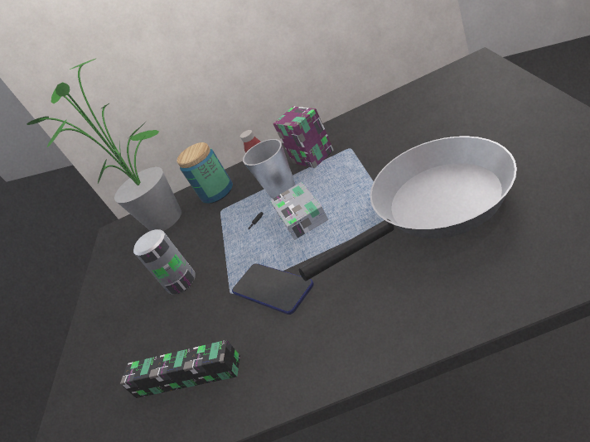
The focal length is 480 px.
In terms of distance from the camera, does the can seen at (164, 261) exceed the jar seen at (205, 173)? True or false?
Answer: false
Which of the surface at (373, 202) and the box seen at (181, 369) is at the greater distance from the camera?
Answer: the surface at (373, 202)
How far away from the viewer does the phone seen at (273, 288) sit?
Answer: about 836 mm
